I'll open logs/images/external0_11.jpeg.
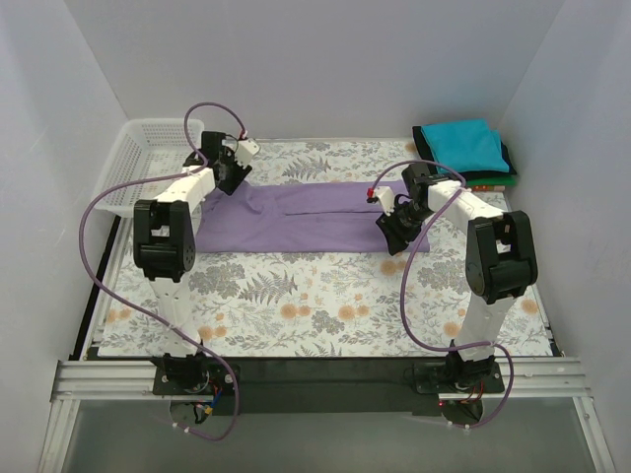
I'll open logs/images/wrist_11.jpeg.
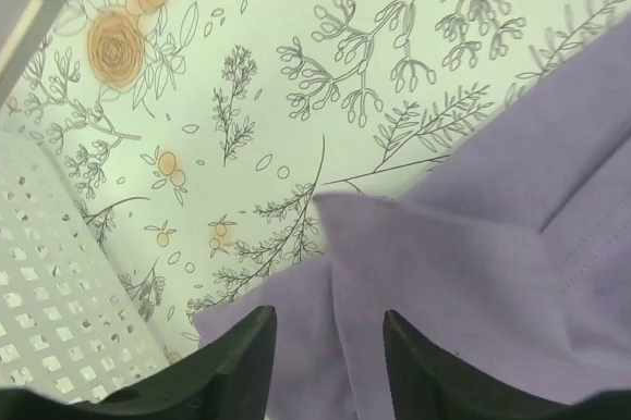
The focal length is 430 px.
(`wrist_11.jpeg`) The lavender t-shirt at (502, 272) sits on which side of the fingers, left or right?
Right.
